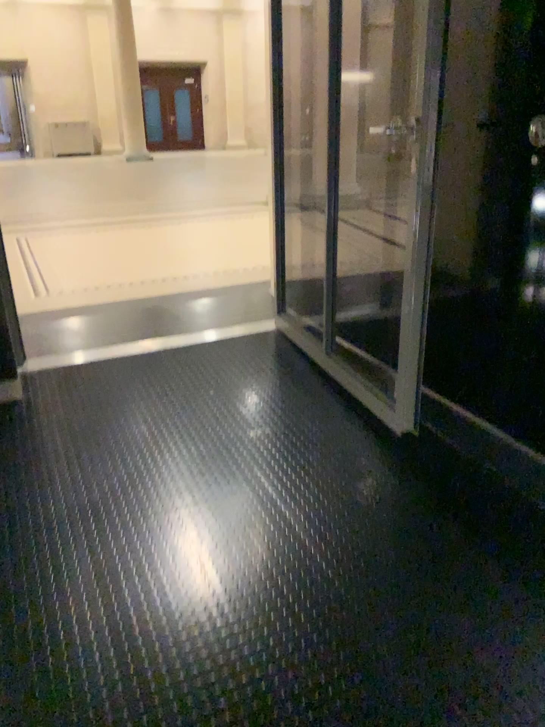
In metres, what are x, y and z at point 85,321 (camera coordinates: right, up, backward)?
(-1.08, 0.20, -3.49)

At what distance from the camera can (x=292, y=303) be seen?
10.5ft

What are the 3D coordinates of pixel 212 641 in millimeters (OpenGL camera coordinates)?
(-144, -706, -1490)

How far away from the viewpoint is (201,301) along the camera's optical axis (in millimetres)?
3773

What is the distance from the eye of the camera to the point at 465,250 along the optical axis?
6.79ft

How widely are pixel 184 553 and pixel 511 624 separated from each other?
90cm

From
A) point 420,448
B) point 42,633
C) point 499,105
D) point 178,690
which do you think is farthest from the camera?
point 420,448

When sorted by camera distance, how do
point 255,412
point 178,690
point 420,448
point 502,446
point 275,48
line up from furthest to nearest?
point 275,48 > point 255,412 > point 420,448 > point 502,446 > point 178,690

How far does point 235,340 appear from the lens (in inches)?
130

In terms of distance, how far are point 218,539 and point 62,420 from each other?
1.00 meters

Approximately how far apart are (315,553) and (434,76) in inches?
57.2

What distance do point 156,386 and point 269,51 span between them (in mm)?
1743

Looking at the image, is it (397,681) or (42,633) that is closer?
(397,681)

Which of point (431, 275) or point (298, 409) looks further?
point (298, 409)

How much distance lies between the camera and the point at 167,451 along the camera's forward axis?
7.40 ft

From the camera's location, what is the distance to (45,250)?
4523 millimetres

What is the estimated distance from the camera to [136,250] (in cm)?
467

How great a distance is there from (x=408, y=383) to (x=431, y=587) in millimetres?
684

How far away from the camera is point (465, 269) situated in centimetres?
209

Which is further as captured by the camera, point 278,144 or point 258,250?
point 258,250

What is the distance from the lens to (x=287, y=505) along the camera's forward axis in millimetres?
1968

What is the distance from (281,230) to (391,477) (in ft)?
5.16

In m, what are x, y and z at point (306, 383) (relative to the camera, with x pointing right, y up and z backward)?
(0.16, -0.13, -2.75)
